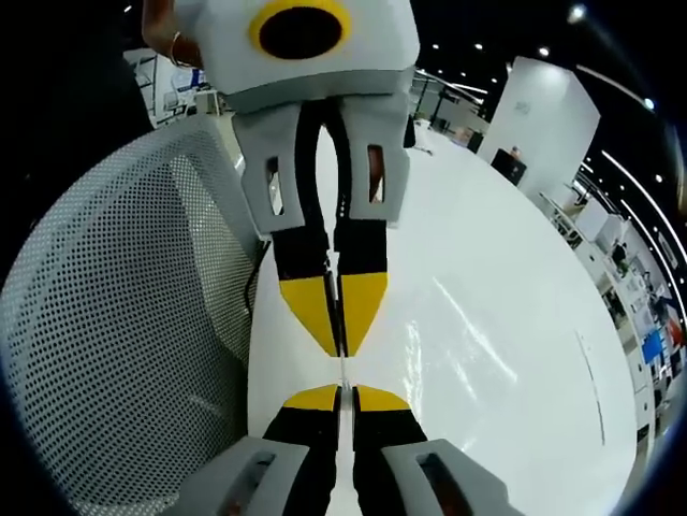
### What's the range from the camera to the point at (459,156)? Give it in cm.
94cm

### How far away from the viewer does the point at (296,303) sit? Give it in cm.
11cm

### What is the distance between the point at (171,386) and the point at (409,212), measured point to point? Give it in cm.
39cm

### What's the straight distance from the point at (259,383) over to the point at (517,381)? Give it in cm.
28cm

